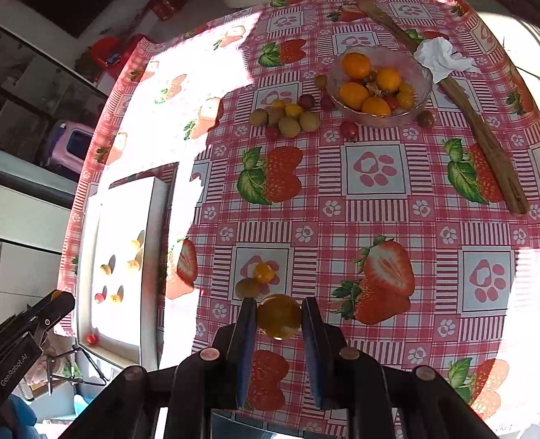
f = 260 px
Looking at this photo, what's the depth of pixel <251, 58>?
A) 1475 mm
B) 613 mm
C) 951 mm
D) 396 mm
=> D
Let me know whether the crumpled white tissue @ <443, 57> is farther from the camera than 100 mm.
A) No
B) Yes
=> B
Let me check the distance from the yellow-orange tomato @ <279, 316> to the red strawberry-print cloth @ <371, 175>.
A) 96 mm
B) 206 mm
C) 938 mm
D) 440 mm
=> B
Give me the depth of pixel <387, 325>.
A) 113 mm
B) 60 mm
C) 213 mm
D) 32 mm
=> C
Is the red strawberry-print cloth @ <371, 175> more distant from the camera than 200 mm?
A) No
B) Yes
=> B
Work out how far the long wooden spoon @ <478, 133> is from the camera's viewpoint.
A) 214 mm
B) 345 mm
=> A
